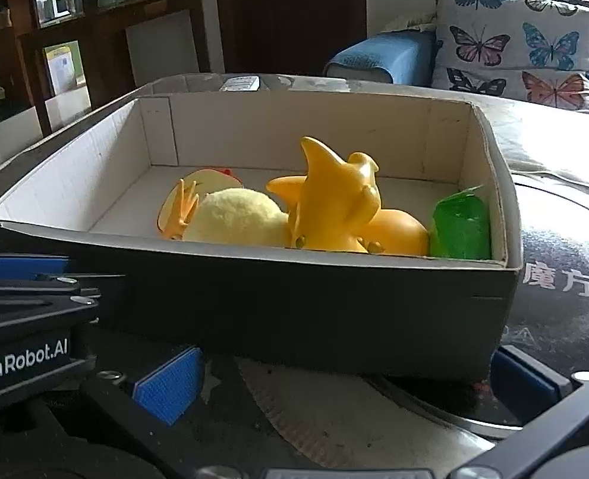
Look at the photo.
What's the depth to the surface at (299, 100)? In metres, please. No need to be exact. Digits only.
0.32
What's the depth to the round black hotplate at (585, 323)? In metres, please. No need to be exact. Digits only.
0.20
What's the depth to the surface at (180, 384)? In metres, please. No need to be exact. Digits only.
0.11
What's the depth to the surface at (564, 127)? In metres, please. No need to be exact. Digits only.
0.41
